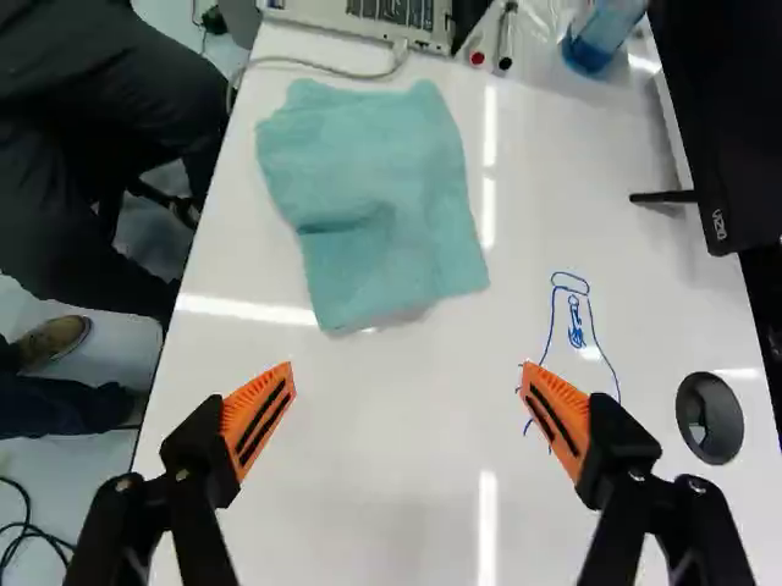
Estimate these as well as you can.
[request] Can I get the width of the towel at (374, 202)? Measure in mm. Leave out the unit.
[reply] 182
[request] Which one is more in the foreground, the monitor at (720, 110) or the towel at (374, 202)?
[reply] towel
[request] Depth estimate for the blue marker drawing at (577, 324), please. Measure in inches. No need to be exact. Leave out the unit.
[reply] 11
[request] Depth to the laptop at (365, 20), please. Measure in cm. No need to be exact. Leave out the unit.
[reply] 33
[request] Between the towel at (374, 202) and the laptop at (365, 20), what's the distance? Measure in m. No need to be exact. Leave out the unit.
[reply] 0.26
